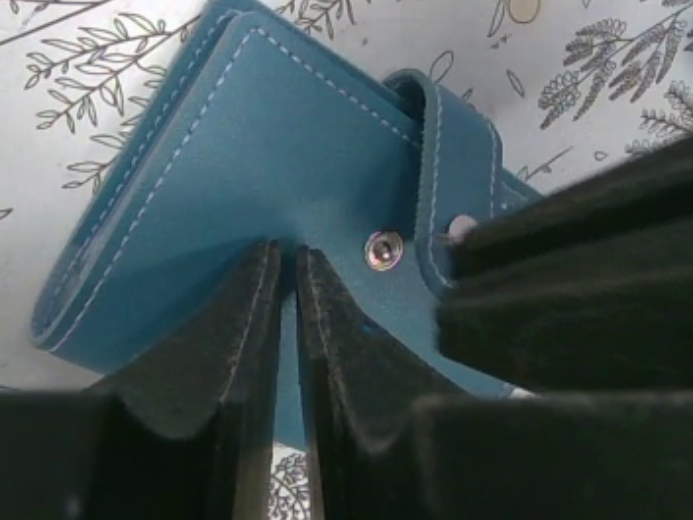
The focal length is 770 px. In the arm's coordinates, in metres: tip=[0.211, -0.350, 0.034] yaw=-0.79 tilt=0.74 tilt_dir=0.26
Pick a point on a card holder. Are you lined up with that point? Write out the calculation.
Card holder: pixel (252, 134)
Spot straight below the gripper: (286, 262)
Error right in the image ≈ -0.006 m
Error up in the image ≈ 0.025 m
Image right, in the arm's axes = (cos(yaw), sin(yaw)) = (cos(-0.79), sin(-0.79)) = (0.704, -0.710)
Image up, in the arm's axes = (-sin(yaw), cos(yaw)) = (0.710, 0.704)
Move = error right · image right + error up · image up = -0.006 · (0.704, -0.710) + 0.025 · (0.710, 0.704) = (0.014, 0.022) m
New position = tip + move = (0.211, -0.350) + (0.014, 0.022) = (0.225, -0.328) m
Distance to move = √(0.014² + 0.022²) = 0.026 m
Lined up (within 0.02 m)? 0.026 ≥ 0.02, so no
